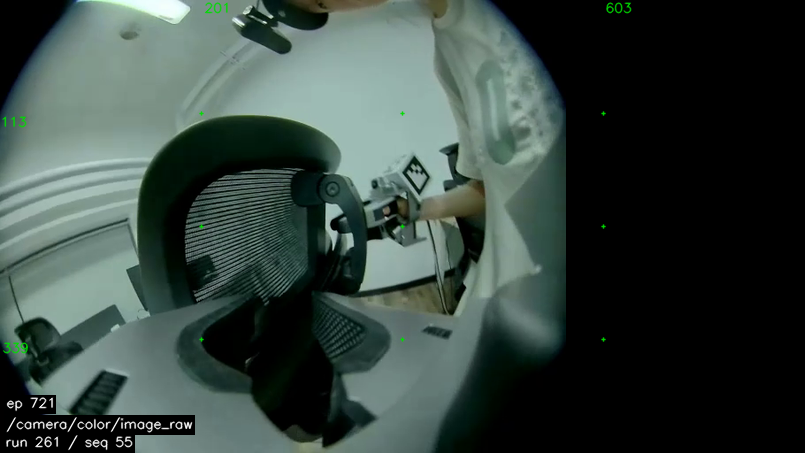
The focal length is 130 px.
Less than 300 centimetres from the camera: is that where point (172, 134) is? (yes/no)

Yes

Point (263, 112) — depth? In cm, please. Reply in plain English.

The camera sees point (263, 112) at a depth of 97.5 centimetres.

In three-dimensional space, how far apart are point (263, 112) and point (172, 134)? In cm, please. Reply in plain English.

The distance from point (263, 112) to point (172, 134) is 126.3 centimetres.

